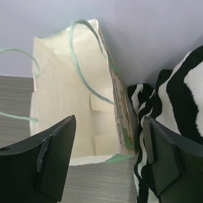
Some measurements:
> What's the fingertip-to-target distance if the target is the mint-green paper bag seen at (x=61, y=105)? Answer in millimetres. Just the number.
182
